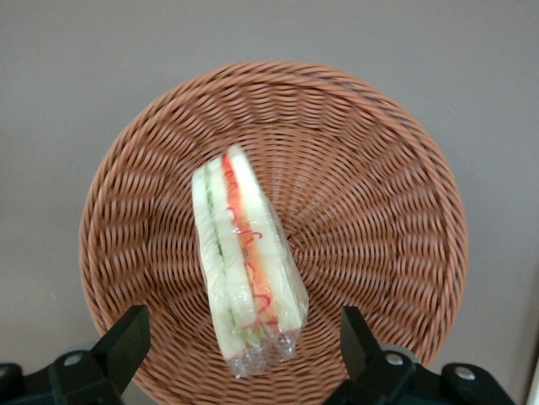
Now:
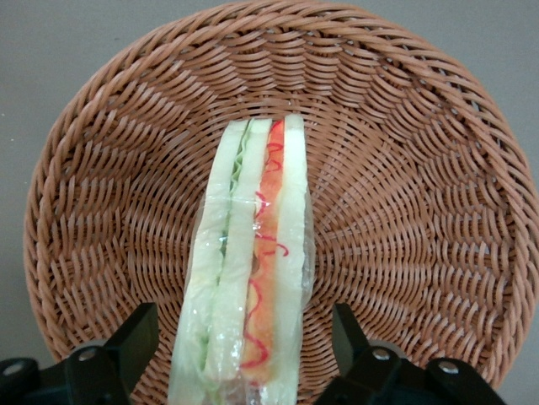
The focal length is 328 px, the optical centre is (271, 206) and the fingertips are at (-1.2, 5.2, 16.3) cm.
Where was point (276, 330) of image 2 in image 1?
[270, 283]
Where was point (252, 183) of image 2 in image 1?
[222, 203]
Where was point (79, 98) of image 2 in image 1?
[100, 171]
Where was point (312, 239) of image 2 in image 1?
[278, 222]
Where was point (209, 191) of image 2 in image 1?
[197, 222]
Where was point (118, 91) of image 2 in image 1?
[127, 158]
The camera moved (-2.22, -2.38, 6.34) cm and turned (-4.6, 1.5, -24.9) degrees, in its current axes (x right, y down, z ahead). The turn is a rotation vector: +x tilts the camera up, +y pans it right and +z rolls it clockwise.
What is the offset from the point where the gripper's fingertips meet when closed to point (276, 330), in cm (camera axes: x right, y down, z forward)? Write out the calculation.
In image 1: (270, 283)
Lens distortion: small
Without the rotation = (270, 283) rotated by (4.6, -1.5, 24.9) degrees = (235, 247)
Shift in y = 247 - 330 = -83 px
Pixels from centre = 247 - 206 = 41 px
Depth = (focal length * move down - pixels from centre * move ahead) / shift = (328 * (-2.38) - 41 * 6.34) / (-83) = (-780.64 - 259.94) / (-83) = -1040.58 / (-83) = 12.5 cm
Right of the camera = (x - centre x) * depth / focal length = (276 - 271) * 12.5 / 328 = 0.2 cm
Down from the camera = (y - centre y) * depth / focal length = (330 - 206) * 12.5 / 328 = 4.7 cm
From the fingertips = (right, down, depth) - fingertips = (0.2, 4.7, 12.5) - (-1.2, 5.2, 16.3) = (1.4, -0.5, -3.8) cm
Between the fingers? maybe
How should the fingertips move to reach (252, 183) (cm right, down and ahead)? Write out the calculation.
In image 1: (222, 203)
Lens distortion: small
Without the rotation = (222, 203) rotated by (4.6, -1.5, 24.9) degrees = (225, 155)
Shift in y = 155 - 183 = -28 px
Pixels from centre = 155 - 206 = -51 px
Depth = (focal length * move down - pixels from centre * move ahead) / shift = (328 * (-2.38) - (-51) * 6.34) / (-28) = (-780.64 - (-323.34)) / (-28) = -457.3 / (-28) = 16.3 cm
Right of the camera = (x - centre x) * depth / focal length = (252 - 271) * 16.3 / 328 = -0.9 cm
Down from the camera = (y - centre y) * depth / focal length = (183 - 206) * 16.3 / 328 = -1.1 cm
From the fingertips = (right, down, depth) - fingertips = (-0.9, -1.1, 16.3) - (-1.2, 5.2, 16.3) = (0.3, -6.3, 0.0) cm
Between the fingers? no
